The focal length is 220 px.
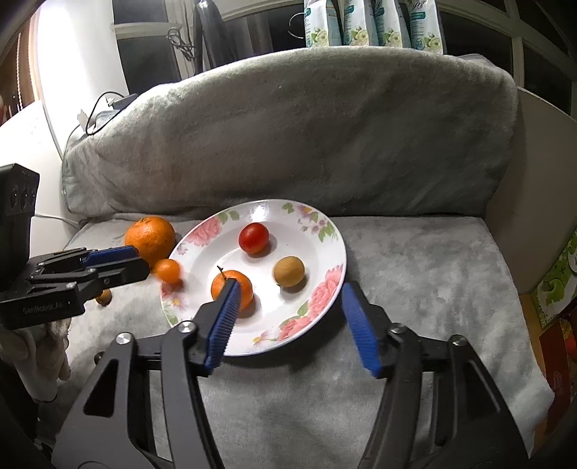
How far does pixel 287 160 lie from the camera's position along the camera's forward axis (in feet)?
0.759

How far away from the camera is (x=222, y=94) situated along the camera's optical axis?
0.626 ft

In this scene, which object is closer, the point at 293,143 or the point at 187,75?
the point at 293,143

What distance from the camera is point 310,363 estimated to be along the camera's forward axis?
0.468ft

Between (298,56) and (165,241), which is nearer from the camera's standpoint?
(298,56)

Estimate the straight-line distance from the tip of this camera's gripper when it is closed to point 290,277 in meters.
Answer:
0.056

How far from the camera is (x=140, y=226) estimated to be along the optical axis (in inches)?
9.14

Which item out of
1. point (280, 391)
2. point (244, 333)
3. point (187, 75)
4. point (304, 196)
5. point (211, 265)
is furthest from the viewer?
point (187, 75)

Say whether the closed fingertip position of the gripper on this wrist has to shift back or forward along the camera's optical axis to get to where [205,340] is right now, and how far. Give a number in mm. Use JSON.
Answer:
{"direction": "back", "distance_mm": 61}

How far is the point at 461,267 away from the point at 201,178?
31.1cm

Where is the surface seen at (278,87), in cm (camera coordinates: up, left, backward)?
(13.3, 1.0, -18.1)

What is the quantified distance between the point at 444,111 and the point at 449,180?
79mm

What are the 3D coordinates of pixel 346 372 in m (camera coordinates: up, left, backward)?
(-0.104, -0.041, -0.132)

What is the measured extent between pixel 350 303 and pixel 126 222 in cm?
43.9

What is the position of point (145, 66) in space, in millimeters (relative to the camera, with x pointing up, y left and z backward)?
(664, 595, -584)

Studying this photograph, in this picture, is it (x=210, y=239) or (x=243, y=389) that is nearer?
(x=243, y=389)

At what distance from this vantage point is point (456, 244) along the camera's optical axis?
0.629ft

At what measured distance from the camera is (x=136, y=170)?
26.7cm

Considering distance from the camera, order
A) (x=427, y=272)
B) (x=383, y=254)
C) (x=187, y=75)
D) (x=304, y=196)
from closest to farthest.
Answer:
(x=427, y=272) → (x=383, y=254) → (x=304, y=196) → (x=187, y=75)

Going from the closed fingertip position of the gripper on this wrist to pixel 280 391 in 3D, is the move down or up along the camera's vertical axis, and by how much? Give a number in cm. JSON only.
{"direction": "down", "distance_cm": 8.2}

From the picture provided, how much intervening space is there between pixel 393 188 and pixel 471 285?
0.439 feet

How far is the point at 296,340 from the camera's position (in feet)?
0.524

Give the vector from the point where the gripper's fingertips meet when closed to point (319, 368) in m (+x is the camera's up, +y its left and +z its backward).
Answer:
(-0.067, -0.020, -0.009)

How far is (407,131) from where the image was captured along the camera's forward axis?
18.2cm

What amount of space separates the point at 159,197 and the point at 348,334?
1.023 ft

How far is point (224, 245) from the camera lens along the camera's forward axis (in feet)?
0.803

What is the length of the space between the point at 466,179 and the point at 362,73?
0.161 metres
